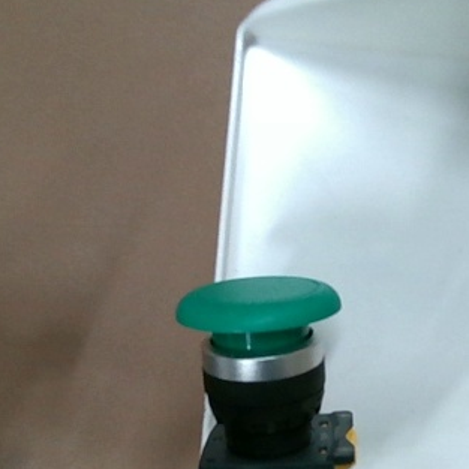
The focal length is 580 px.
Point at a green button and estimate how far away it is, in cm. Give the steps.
Position in the image: (259, 307)
Endpoints: (180, 322), (337, 311)
Span in pixels = sqrt((337 - 180)**2 + (322 - 311)**2) = 157 px
Physical span ~ 3.9 cm
Depth = focal length * physical span / span in pixels = 580 * 3.9 / 157 = 14.4 cm
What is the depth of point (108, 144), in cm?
26.1
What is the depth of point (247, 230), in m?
0.195
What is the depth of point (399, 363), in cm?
21.0
